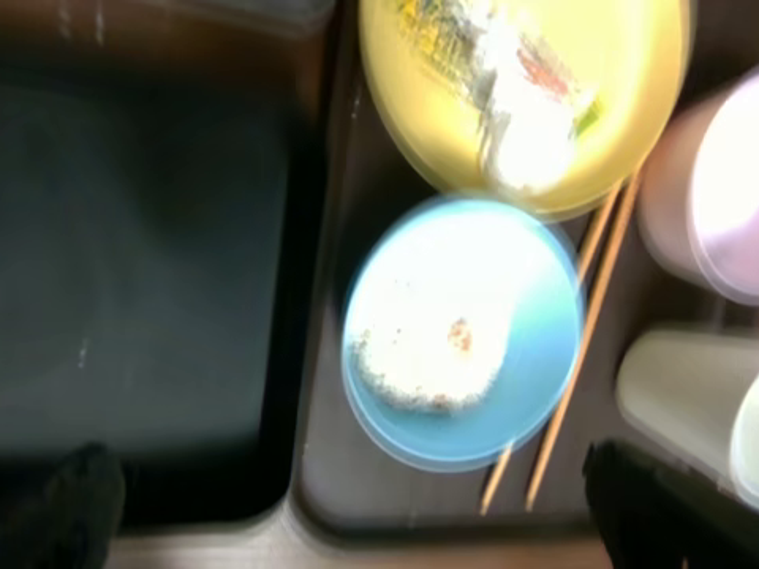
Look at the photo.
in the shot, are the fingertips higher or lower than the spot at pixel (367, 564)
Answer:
higher
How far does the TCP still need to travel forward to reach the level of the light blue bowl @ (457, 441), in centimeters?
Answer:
13.0 cm
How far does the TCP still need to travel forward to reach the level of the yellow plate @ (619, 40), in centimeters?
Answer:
24.2 cm
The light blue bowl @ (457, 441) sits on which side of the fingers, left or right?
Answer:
right
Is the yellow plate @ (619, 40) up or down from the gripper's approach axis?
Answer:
up
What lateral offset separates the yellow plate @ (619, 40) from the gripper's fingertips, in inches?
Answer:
right by 5.9 in
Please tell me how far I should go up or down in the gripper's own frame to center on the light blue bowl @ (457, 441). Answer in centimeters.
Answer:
down by 11.6 cm
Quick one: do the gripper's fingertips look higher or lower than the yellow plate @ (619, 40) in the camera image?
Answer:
lower
